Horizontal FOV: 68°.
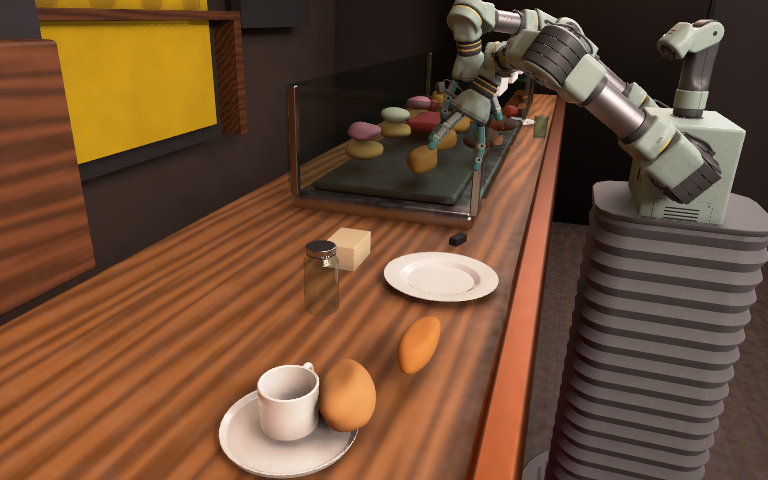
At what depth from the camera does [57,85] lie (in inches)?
45.13

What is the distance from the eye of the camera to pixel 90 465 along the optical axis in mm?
754

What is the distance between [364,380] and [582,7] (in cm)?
419.6

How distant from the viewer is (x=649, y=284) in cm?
130.3

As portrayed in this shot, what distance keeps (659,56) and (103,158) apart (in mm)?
3798

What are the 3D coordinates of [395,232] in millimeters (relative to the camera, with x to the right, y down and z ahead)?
(32, -21, 1587)

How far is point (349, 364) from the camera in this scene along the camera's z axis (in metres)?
0.86

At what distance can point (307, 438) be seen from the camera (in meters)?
0.81

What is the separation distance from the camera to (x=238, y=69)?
3576 mm

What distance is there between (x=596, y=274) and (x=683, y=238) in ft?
0.67

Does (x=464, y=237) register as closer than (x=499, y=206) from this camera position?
Yes

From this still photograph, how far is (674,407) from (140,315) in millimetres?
1241

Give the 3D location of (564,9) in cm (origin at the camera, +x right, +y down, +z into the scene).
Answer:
(135.3, -172.8, 427.3)

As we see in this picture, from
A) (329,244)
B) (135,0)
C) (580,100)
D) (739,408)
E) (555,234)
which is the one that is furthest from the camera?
(555,234)

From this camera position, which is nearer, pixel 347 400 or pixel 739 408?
pixel 347 400

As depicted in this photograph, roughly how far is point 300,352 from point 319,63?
4.65 meters

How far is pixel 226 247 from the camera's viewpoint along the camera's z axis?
4.771 feet

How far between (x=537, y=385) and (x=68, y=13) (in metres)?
2.60

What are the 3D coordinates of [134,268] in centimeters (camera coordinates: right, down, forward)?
(-57.9, 6.6, 132.3)

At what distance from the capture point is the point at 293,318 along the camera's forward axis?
1129 millimetres

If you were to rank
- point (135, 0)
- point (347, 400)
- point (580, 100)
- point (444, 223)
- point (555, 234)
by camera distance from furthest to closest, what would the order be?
point (555, 234)
point (135, 0)
point (444, 223)
point (580, 100)
point (347, 400)

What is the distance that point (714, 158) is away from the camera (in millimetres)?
1186
